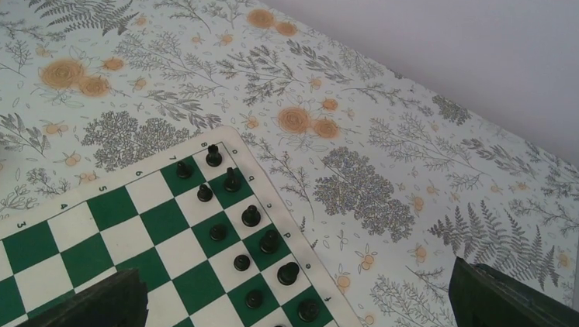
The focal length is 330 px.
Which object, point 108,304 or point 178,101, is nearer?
point 108,304

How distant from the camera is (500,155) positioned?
1.426ft

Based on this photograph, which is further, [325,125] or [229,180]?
[325,125]

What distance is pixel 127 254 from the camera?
31.6 cm

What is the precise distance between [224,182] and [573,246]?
0.42m

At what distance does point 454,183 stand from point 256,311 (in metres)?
0.28

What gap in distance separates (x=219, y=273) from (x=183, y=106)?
0.663 feet

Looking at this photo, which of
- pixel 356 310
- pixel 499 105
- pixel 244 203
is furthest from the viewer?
pixel 499 105

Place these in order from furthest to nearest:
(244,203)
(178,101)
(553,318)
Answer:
1. (178,101)
2. (244,203)
3. (553,318)

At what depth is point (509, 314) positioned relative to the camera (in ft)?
0.23

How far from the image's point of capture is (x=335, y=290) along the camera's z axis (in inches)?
12.84

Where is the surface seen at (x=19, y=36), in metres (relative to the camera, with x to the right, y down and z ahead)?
(-0.333, -0.157, 0.418)

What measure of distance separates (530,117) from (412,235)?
0.24m

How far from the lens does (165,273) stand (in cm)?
31.3

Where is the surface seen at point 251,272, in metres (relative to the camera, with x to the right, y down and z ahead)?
(-0.036, 0.106, 0.324)

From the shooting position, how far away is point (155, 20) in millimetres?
460

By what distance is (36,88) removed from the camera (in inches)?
15.24

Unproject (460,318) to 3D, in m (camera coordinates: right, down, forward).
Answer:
(0.049, 0.044, 0.092)

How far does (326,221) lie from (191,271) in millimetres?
146

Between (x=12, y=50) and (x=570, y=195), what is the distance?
0.72 meters

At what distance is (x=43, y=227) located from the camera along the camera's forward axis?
0.32 meters

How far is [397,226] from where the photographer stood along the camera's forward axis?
0.37 metres

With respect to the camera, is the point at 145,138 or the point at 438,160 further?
the point at 438,160
